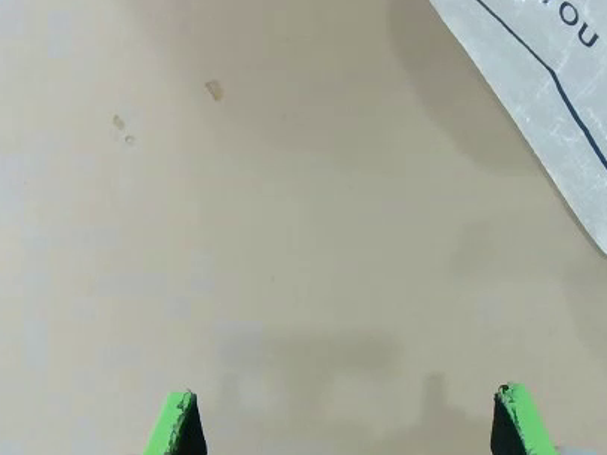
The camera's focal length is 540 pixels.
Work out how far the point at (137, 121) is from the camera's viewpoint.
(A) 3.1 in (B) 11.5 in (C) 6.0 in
B
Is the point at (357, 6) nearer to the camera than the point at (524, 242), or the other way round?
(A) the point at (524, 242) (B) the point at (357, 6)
A
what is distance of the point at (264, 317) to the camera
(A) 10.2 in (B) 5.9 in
A
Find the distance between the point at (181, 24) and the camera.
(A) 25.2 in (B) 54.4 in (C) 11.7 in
C
